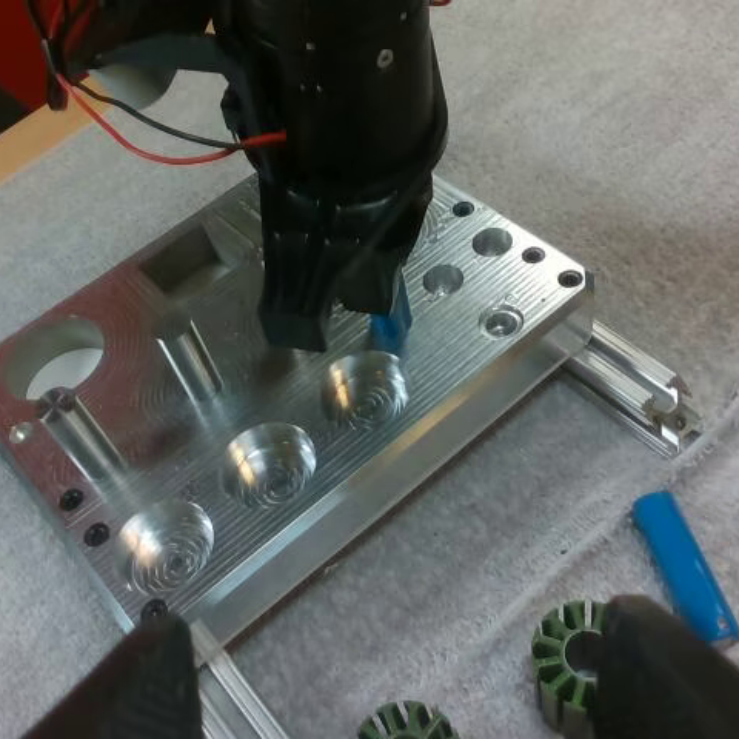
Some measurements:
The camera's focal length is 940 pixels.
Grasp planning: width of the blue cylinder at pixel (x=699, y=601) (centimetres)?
1.7 cm.
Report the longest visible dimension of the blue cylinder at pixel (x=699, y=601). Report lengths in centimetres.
6.4 cm.
